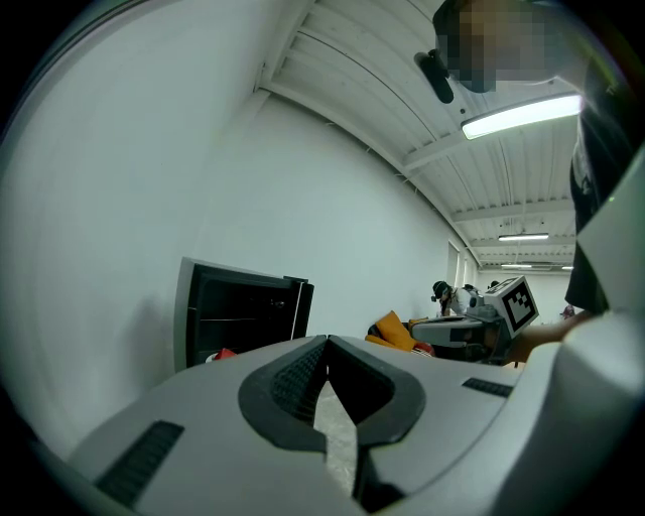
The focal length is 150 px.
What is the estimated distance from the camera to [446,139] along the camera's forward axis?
3.828 feet

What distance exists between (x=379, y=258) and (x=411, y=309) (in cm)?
105.5

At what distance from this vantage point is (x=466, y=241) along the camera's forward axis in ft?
10.24

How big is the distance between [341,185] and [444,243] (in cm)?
267.0

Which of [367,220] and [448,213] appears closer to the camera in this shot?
[367,220]

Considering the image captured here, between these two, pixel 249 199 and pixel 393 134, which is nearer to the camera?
pixel 249 199

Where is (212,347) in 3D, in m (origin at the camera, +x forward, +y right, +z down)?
(0.527, -0.505, 0.399)

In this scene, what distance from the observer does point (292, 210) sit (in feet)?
3.85

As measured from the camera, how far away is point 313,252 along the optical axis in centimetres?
126.3

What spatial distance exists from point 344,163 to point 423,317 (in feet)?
8.50

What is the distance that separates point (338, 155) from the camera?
4.574ft

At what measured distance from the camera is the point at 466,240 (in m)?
3.10

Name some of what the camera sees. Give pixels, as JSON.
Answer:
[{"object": "plate", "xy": [210, 359]}]

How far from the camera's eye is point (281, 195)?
1.13m

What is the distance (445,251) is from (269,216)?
10.967 ft

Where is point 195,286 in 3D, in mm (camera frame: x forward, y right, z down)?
(298, -315, 70)

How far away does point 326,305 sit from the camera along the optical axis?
1.31 m

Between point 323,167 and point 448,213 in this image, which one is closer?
point 323,167
